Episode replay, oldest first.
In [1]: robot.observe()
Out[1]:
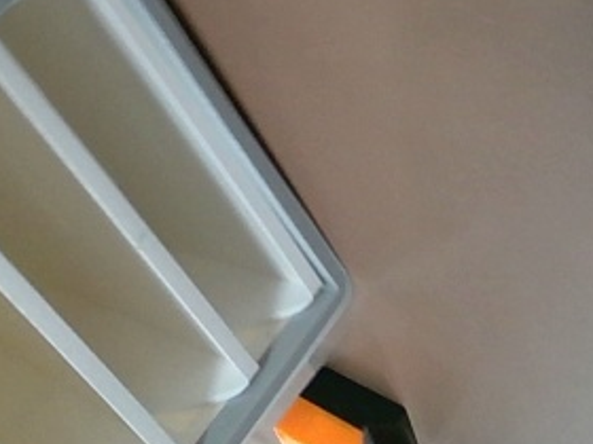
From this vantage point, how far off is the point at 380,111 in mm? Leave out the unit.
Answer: 385
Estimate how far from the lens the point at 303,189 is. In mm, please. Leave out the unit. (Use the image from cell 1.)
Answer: 483
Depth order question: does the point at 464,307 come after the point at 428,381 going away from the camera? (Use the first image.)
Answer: no
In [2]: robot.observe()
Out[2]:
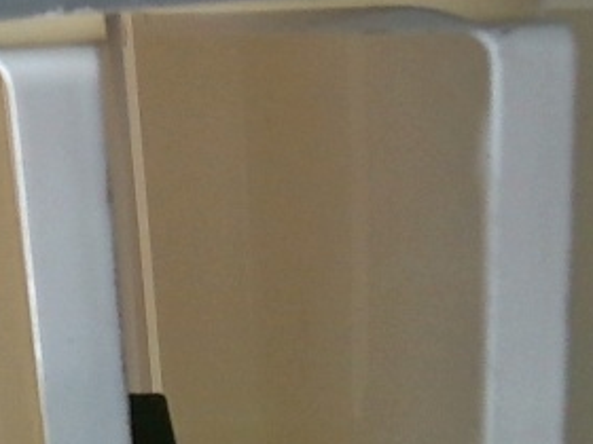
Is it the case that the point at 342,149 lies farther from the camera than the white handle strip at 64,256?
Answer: yes
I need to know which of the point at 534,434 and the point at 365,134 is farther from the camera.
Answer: point at 365,134
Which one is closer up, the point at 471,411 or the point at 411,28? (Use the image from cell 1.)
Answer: point at 411,28
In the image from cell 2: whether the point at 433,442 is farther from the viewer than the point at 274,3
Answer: yes
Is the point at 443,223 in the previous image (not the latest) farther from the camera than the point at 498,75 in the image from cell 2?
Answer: yes
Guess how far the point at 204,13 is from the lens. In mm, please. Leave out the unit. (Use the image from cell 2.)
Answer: 103
